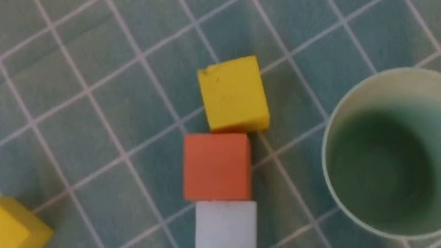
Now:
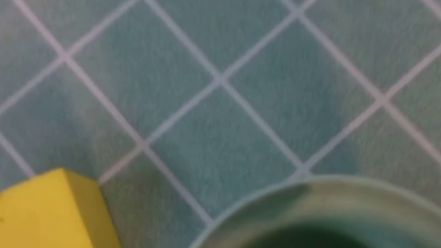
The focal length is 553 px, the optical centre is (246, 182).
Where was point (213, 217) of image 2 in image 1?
[324, 106]
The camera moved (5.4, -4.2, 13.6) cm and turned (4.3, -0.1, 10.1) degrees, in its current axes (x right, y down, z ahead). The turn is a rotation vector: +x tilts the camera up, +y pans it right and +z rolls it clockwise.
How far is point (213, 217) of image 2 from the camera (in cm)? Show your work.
In image 1: (324, 106)
Lens distortion: small
Corrected for the turn = (324, 106) rotated by (-4.3, 0.1, -10.1) degrees = (314, 135)
Shift in x = 314 - 213 = 101 px
Pixels from centre = 314 - 246 = 68 px
Depth = (focal length * move right - pixels from centre * move ahead) / shift = (553 * 5.4 - 68 * 13.6) / 101 = (2986.2 - 924.8) / 101 = 2061.4 / 101 = 20.4 cm
